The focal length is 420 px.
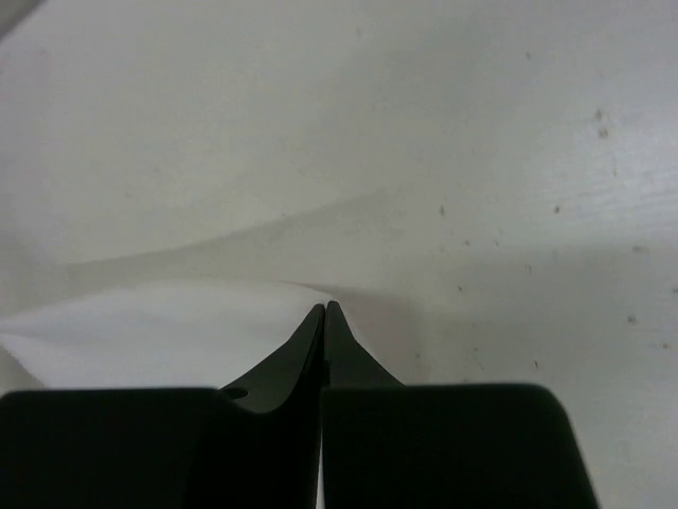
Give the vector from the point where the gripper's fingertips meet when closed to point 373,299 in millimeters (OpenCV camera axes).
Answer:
(23, 3, 80)

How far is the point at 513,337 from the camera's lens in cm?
19.3

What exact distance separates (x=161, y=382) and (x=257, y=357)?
0.341 ft

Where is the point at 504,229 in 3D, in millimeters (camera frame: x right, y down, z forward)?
(76, -13, 192)

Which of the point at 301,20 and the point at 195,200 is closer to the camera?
the point at 301,20

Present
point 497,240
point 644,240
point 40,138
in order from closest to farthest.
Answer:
point 644,240 → point 497,240 → point 40,138

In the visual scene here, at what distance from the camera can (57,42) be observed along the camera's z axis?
0.377 metres

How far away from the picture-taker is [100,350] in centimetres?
35.1

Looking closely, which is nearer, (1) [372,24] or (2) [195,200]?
(1) [372,24]

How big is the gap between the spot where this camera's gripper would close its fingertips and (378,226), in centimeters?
8.8

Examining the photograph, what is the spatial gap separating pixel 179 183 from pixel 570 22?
0.839 feet

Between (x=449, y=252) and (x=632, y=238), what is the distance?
7.6 cm

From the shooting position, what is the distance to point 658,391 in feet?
0.545

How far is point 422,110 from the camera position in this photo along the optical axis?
20.8cm

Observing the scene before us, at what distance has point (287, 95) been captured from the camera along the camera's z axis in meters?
0.250

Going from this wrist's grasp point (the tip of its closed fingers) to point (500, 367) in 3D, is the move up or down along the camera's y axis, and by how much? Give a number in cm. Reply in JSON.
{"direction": "down", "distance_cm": 3.3}

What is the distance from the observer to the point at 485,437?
0.031 metres

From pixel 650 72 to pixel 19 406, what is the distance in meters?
0.212

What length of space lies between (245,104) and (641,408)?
0.866 feet

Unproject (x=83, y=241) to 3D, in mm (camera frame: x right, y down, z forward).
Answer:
(-236, -16, 379)

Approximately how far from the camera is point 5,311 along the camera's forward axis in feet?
1.564

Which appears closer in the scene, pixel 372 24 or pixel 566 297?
pixel 566 297

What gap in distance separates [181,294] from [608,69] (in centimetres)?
28.2

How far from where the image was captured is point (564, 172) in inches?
7.01

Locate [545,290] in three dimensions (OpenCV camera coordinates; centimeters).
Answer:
(9.1, 1.4, 18.5)

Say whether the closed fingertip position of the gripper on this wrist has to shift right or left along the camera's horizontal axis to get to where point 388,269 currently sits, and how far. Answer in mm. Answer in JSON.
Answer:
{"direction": "right", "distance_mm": 30}

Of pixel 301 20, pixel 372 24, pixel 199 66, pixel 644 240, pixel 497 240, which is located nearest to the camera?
pixel 644 240
